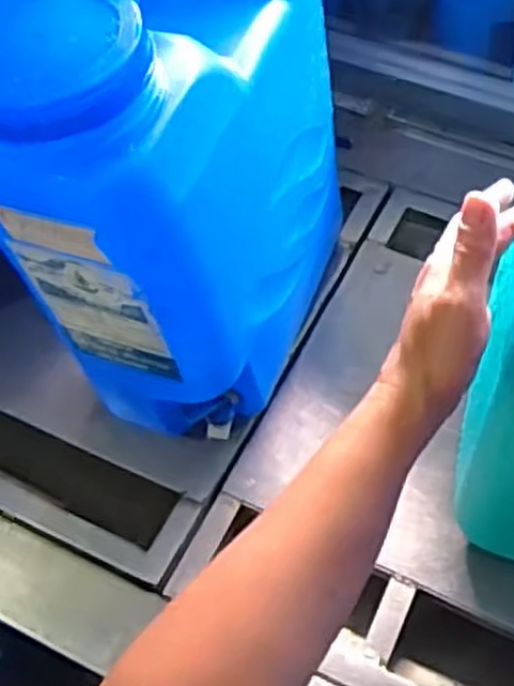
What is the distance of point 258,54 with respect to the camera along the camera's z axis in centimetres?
60.6

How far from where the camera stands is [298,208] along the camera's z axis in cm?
72.4

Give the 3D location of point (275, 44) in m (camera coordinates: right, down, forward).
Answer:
(0.015, -0.229, 0.624)

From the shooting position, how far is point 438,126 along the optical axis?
1.05 metres

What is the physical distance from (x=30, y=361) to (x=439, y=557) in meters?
0.49

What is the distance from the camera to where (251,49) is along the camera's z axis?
605 millimetres

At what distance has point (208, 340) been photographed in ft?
2.17

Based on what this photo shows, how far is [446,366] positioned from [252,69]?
0.30m

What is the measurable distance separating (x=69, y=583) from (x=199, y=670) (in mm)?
515

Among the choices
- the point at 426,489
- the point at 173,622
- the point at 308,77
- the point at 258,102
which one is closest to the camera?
the point at 173,622

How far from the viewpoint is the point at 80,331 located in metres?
0.70

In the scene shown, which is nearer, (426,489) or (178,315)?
(178,315)

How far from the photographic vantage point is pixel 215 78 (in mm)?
555

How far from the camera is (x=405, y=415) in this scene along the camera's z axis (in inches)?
16.06

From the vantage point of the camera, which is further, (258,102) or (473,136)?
(473,136)

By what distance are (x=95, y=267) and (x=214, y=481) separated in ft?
1.04

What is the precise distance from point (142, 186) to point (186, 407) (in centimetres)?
30.2

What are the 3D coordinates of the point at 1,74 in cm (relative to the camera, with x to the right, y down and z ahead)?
(-14.7, -15.8, 49.9)

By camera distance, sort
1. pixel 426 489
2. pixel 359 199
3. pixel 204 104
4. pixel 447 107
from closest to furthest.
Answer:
1. pixel 204 104
2. pixel 426 489
3. pixel 359 199
4. pixel 447 107

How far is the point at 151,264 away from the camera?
572mm

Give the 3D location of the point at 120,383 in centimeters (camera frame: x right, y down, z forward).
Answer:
(-12.5, 3.7, 79.6)

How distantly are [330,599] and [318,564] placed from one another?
0.02 meters

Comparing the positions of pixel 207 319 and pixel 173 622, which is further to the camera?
pixel 207 319
